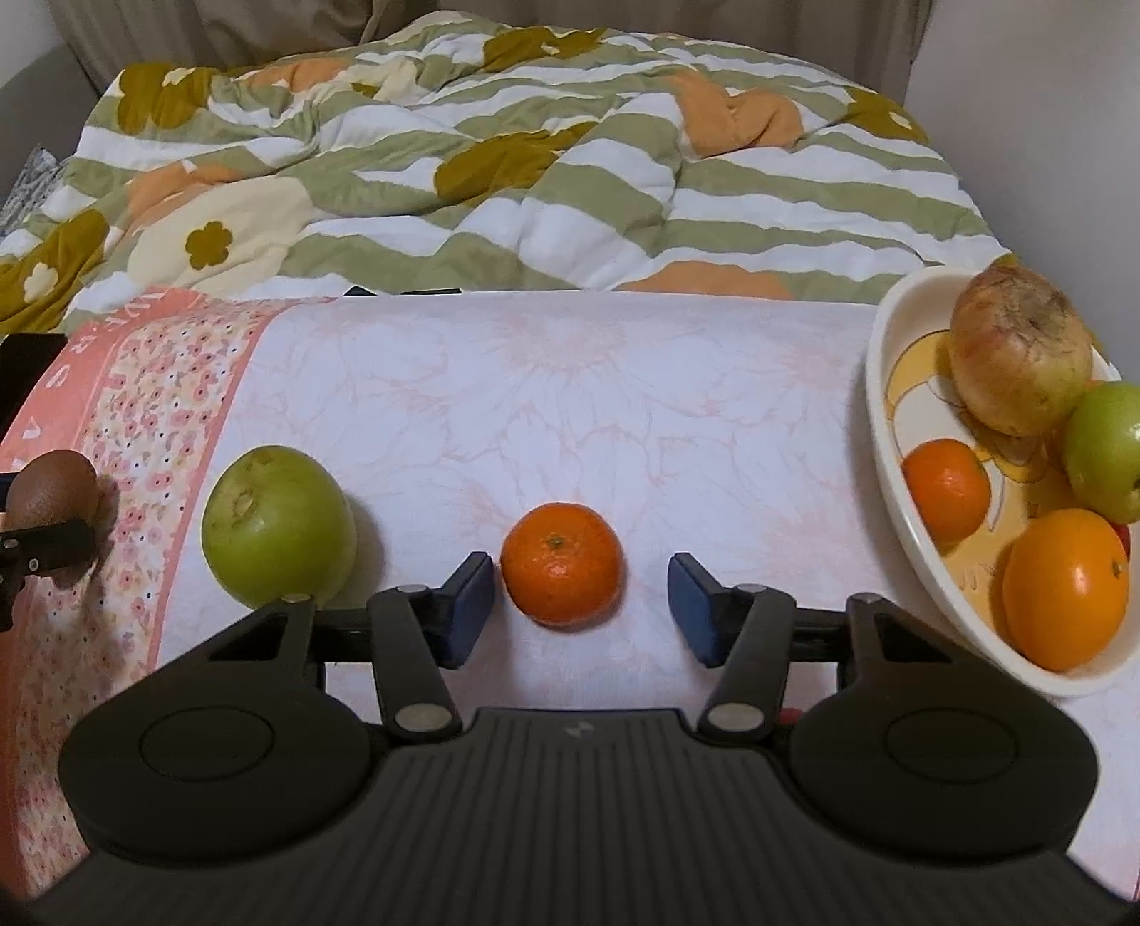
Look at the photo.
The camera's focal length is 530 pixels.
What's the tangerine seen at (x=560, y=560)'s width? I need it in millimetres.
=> 34 millimetres
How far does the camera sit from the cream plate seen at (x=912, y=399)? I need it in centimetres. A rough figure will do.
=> 19 centimetres
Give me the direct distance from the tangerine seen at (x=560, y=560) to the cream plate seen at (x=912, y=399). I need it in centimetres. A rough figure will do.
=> 16 centimetres
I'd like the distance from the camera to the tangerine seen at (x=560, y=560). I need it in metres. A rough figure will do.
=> 0.14 metres
